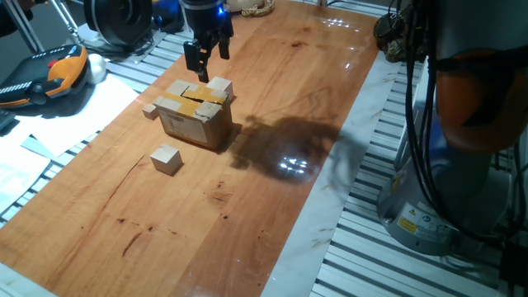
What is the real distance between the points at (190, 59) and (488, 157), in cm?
53.8
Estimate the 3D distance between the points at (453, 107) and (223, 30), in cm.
51.8
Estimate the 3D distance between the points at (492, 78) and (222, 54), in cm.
55.7
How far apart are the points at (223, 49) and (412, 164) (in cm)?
46.6
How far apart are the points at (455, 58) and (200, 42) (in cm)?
45.9
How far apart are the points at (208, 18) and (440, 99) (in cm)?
43.1
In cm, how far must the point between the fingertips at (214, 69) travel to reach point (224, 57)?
4.4
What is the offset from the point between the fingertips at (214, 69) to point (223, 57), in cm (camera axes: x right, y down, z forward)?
1.6, -3.3, 2.5
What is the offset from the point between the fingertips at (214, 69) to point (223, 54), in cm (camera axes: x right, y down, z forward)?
1.6, -3.7, 1.9
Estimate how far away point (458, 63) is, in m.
0.480
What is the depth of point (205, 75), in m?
0.791
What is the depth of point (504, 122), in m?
0.477
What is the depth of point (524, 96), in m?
0.465
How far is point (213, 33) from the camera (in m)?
0.765
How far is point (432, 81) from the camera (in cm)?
52.6
